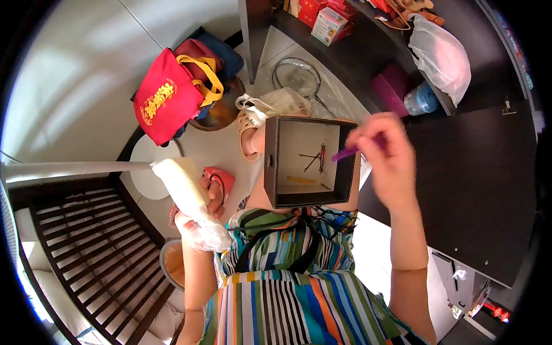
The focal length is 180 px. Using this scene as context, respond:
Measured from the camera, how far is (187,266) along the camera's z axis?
0.273 metres

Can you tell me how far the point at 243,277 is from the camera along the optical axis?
0.239 metres

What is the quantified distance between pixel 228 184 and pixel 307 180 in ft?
1.469

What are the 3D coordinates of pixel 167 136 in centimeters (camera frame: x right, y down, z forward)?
(-33.9, -11.5, 48.6)

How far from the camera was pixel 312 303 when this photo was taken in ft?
0.687

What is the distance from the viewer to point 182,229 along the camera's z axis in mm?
243

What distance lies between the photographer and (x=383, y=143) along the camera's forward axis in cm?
16.7

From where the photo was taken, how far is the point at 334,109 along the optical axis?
2.633ft

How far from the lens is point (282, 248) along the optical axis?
0.337 meters

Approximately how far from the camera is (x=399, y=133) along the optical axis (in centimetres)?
15.6

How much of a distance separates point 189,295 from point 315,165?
0.376 meters

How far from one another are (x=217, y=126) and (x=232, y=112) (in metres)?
0.090

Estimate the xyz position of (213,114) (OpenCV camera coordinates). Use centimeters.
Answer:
(-24.1, -22.6, 64.7)

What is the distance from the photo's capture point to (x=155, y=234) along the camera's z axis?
735mm

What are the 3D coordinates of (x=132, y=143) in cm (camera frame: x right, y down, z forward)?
(-77.6, -15.6, 74.0)
